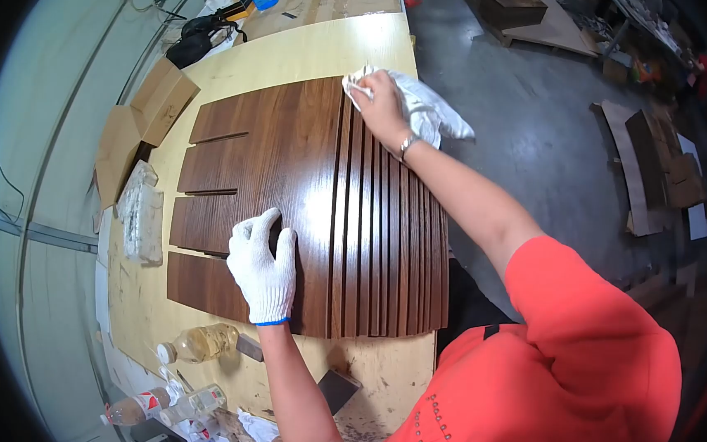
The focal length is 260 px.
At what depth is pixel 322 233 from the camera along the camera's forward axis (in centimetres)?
34.6

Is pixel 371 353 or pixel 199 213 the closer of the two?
pixel 199 213

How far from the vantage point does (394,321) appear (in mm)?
374

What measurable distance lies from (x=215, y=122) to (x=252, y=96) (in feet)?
0.307

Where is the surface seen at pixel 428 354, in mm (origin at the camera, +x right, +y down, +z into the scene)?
(140, 258, 424)

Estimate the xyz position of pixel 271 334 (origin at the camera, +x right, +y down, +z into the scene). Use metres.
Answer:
(-0.102, 0.140, 0.281)

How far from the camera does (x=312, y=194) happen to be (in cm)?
35.7

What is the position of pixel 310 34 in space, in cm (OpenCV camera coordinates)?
(-14.3, -58.0, 63.1)

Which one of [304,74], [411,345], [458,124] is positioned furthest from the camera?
[304,74]

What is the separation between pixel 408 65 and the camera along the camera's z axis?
0.537 meters

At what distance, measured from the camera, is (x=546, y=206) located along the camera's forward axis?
46.69 inches

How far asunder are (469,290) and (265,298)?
2.263ft

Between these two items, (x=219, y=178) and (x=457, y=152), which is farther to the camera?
(x=457, y=152)

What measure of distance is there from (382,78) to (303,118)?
14.3 cm

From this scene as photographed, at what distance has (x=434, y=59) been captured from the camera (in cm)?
147.6

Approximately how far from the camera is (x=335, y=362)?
455 millimetres

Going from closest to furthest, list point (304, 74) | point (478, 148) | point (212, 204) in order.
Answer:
point (212, 204) < point (304, 74) < point (478, 148)

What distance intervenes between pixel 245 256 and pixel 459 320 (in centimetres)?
57.8

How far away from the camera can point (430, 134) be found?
1.387 feet

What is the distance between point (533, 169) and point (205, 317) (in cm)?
170.7

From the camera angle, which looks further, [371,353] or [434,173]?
[371,353]

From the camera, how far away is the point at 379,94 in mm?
350

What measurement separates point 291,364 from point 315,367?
8.63 inches
